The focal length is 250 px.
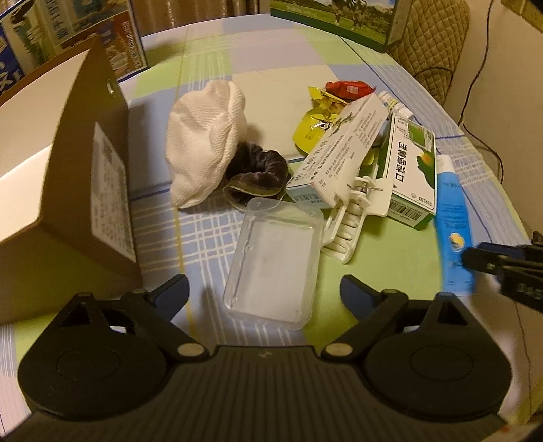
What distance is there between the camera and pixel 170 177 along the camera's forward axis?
0.227 meters

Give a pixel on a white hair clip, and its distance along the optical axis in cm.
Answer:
(350, 218), 18.3 cm

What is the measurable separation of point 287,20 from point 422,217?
49.3cm

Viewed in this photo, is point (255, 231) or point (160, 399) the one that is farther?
point (255, 231)

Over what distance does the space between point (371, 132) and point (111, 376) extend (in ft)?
0.746

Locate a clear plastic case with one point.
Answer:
[274, 245]

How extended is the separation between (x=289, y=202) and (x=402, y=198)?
3.65 inches

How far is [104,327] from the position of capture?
6.1 centimetres

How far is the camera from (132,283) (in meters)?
0.161

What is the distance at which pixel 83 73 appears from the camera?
138mm

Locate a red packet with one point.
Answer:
[345, 87]

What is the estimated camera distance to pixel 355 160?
18.0cm

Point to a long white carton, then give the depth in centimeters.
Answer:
(339, 150), 17.9 centimeters

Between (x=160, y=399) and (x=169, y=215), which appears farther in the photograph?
(x=169, y=215)

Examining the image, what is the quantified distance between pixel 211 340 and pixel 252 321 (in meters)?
0.033

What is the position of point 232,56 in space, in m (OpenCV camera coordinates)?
(-0.054, -0.246, 0.338)

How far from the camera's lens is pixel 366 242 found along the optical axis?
0.195 metres

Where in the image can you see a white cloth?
(203, 142)

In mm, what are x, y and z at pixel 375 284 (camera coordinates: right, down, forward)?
(84, 54, 177)

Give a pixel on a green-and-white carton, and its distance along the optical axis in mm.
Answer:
(410, 166), 194 mm

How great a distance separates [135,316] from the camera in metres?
0.073

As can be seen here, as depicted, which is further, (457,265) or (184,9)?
(184,9)

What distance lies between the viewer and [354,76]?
0.314 m
